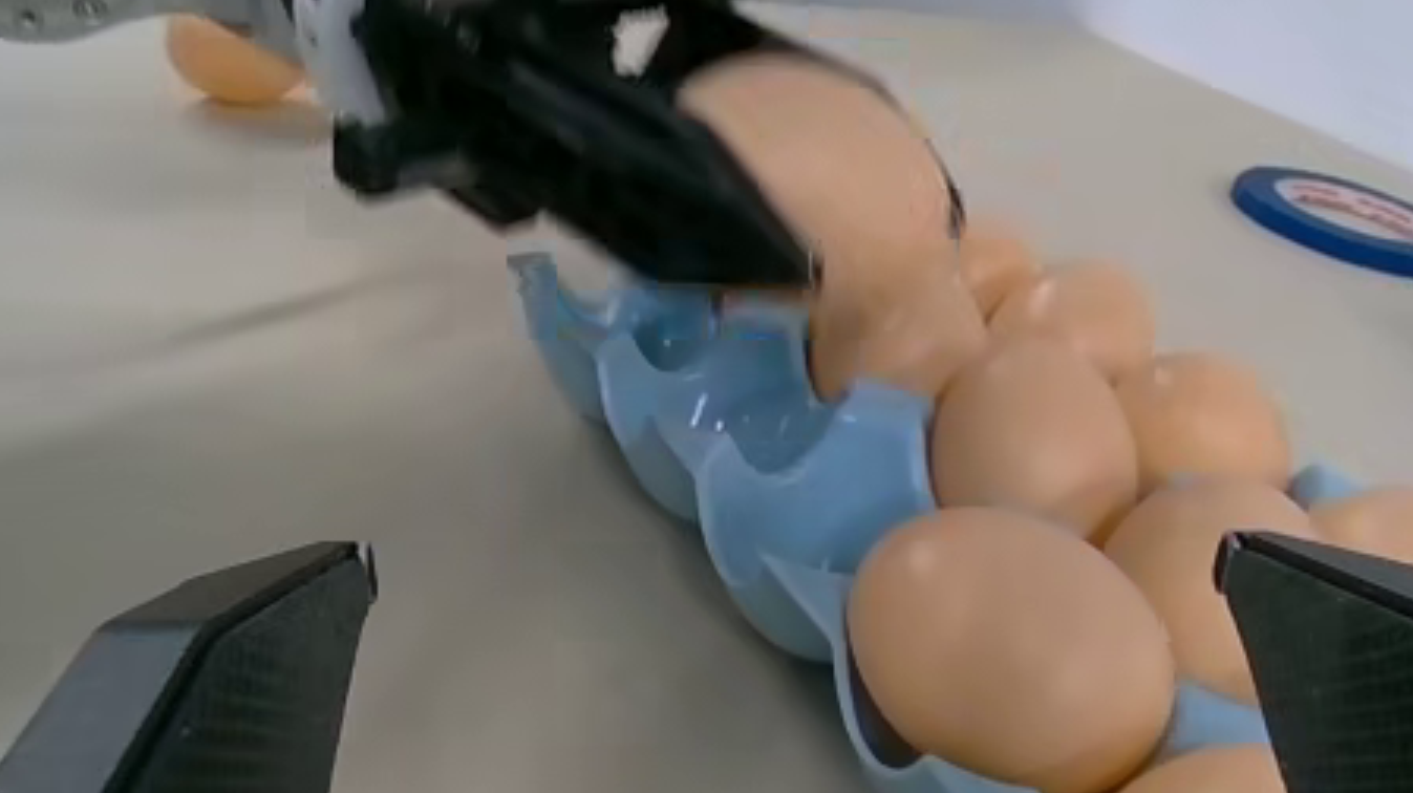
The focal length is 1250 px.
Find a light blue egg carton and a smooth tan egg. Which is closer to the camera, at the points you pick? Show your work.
Light blue egg carton: pixel (791, 483), depth ≈ 22.1 cm
Smooth tan egg: pixel (1005, 646), depth ≈ 17.6 cm
Comparison: 17.6 < 22.1
Closer: smooth tan egg
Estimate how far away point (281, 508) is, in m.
0.249
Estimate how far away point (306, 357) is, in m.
0.302
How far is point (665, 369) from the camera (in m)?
0.266
